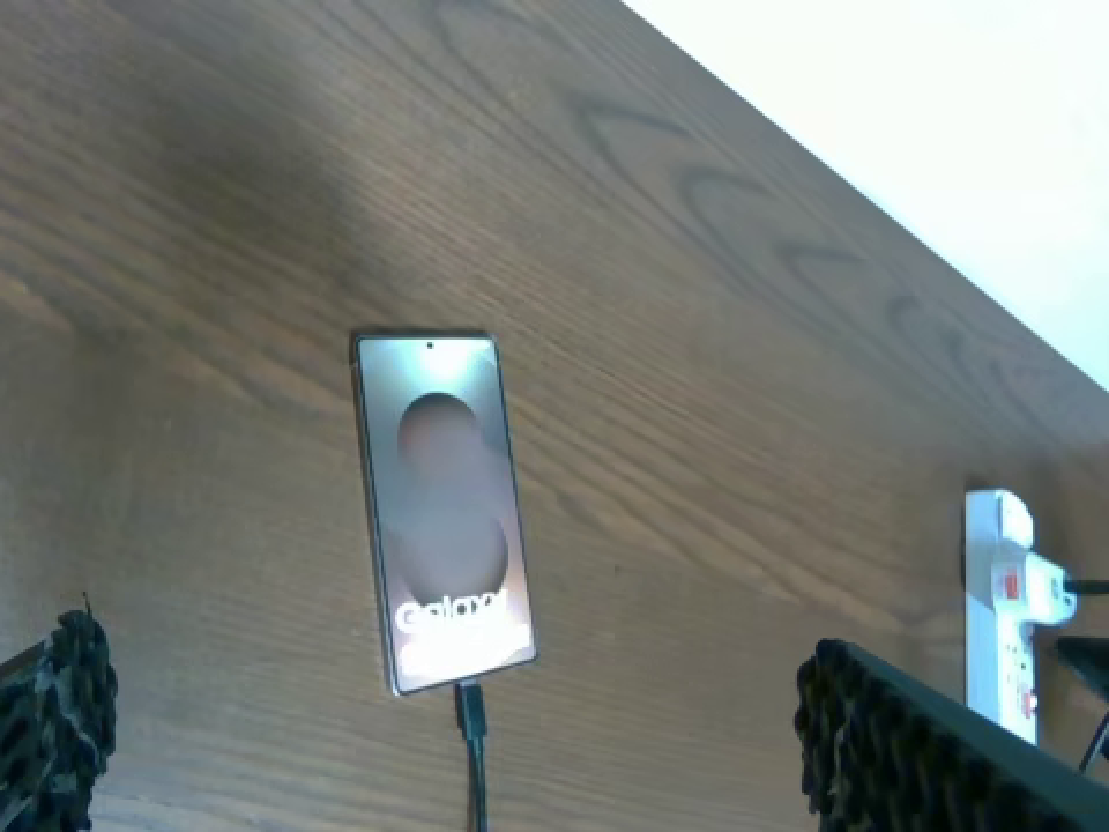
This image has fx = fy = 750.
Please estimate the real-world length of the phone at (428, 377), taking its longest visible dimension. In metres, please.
0.163 m.
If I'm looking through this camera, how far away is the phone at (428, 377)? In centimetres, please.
36.0 cm.
